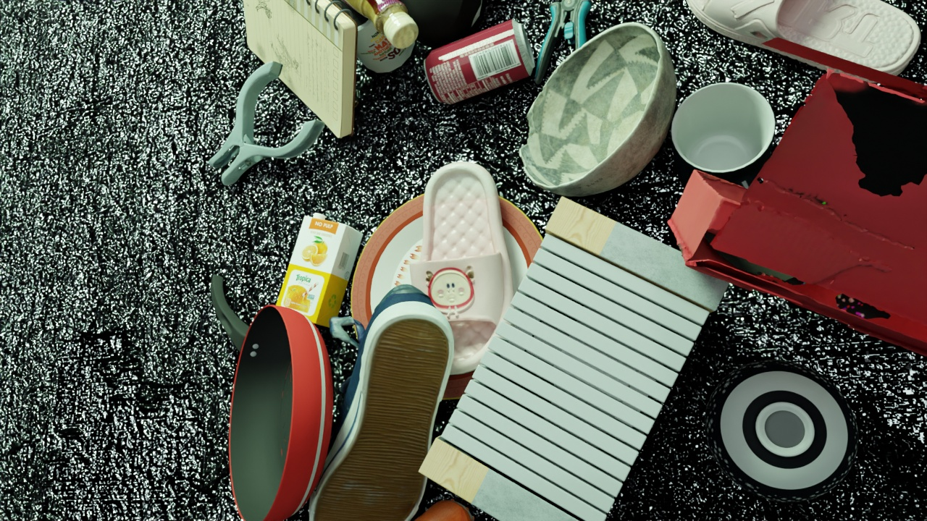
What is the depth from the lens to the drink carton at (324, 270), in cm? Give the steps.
Edges: (343, 223), (311, 321)
Physical size parallel to the image plane ≈ 12.0 cm
Apparent size = √((343 - 311)² + (321 - 223)²) = 103 px
Focal length ≈ 660 px
Distance = focal length × physical size / apparent size = 660 × 12.0 / 103 = 76.9 cm
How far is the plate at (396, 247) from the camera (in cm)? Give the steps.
Edges: (535, 225), (446, 399)
Physical size parallel to the image plane ≈ 21.1 cm
Apparent size = √((535 - 446)² + (399 - 225)²) = 195 px
Distance = focal length × physical size / apparent size = 660 × 21.1 / 195 = 71.4 cm
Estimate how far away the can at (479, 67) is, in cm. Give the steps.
Edges: (428, 83), (529, 44)
Physical size parallel to the image plane ≈ 12.1 cm
Apparent size = √((529 - 428)² + (83 - 44)²) = 108 px
Distance = focal length × physical size / apparent size = 660 × 12.1 / 108 = 73.9 cm
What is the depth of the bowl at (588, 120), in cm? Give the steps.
Edges: (599, 33), (599, 193)
Physical size parallel to the image plane ≈ 15.7 cm
Apparent size = 193 - 33 = 160 px
Distance = focal length × physical size / apparent size = 660 × 15.7 / 160 = 64.8 cm
